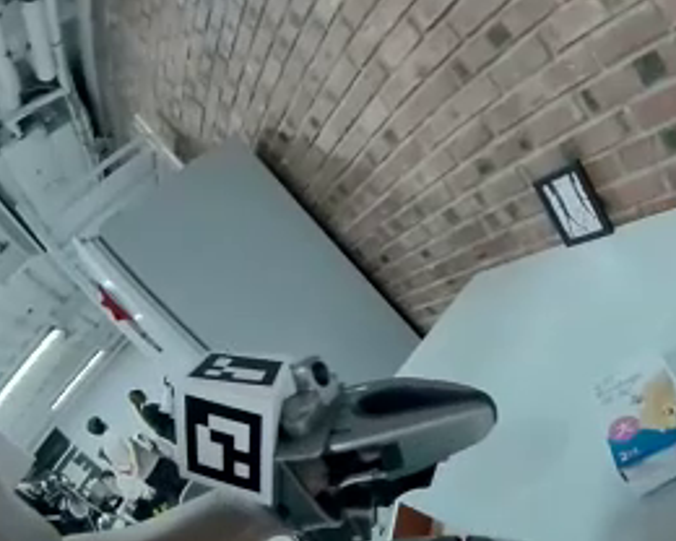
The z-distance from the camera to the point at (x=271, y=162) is 140 centimeters.
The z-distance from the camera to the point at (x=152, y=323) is 111 centimeters.
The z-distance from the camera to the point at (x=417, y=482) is 27 centimeters.
